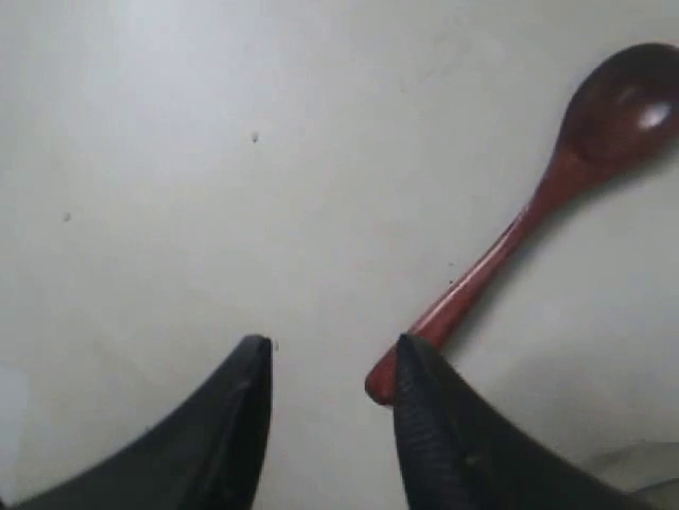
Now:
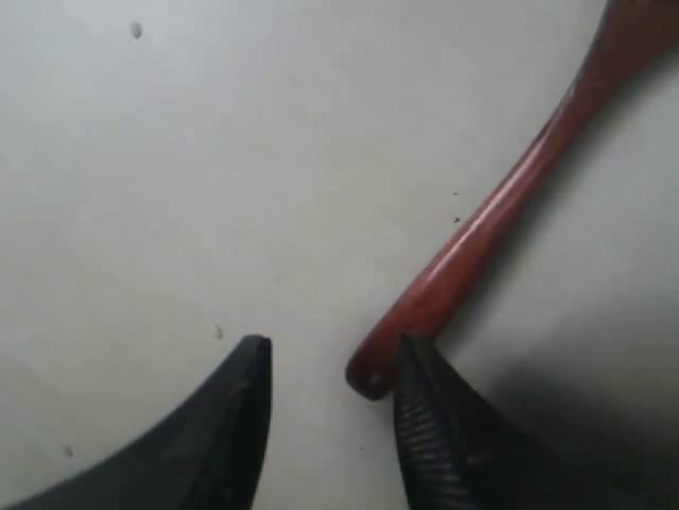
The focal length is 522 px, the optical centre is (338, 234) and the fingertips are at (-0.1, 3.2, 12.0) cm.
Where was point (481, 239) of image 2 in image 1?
[465, 294]
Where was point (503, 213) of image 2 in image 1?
[481, 278]
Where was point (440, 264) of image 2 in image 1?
[437, 308]
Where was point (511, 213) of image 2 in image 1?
[486, 278]
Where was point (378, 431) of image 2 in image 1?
[386, 434]
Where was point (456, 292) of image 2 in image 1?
[447, 328]
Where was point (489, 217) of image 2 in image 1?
[471, 280]
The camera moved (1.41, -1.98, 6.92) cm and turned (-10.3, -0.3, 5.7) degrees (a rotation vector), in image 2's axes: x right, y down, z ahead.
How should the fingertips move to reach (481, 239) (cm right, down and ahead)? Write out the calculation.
Same point in image 1: (465, 294)
Lens distortion: small
With the camera's turn undone = (465, 294) rotated by (10.3, 0.3, -5.7) degrees = (468, 187)
Disparity in y = 187 - 239 = -52 px
Pixels from centre = 187 - 234 = -47 px
Depth = (focal length * move down - pixels from centre * move ahead) / disparity = (522 * (-1.98) - (-47) * 6.92) / (-52) = (-1033.56 - (-325.24)) / (-52) = -708.32 / (-52) = 13.6 cm
Right of the camera = (x - centre x) * depth / focal length = (481 - 338) * 13.6 / 522 = 3.7 cm
Down from the camera = (y - centre y) * depth / focal length = (239 - 234) * 13.6 / 522 = 0.1 cm
From the fingertips = (right, down, depth) - fingertips = (3.7, 0.1, 13.6) - (-0.1, 3.2, 12.0) = (3.8, -3.1, 1.6) cm
Would closing now pinch that exact spot? no
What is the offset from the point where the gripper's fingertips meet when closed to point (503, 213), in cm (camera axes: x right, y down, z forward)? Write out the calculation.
Same point in image 1: (481, 278)
Lens distortion: small
With the camera's turn undone = (481, 278) rotated by (10.3, 0.3, -5.7) degrees = (483, 169)
Disparity in y = 169 - 213 = -44 px
Pixels from centre = 169 - 234 = -65 px
Depth = (focal length * move down - pixels from centre * move ahead) / disparity = (522 * (-1.98) - (-65) * 6.92) / (-44) = (-1033.56 - (-449.8)) / (-44) = -583.76 / (-44) = 13.3 cm
Right of the camera = (x - centre x) * depth / focal length = (503 - 338) * 13.3 / 522 = 4.2 cm
Down from the camera = (y - centre y) * depth / focal length = (213 - 234) * 13.3 / 522 = -0.5 cm
From the fingertips = (right, down, depth) - fingertips = (4.2, -0.5, 13.3) - (-0.1, 3.2, 12.0) = (4.3, -3.7, 1.3) cm
Would closing now pinch that exact spot? no
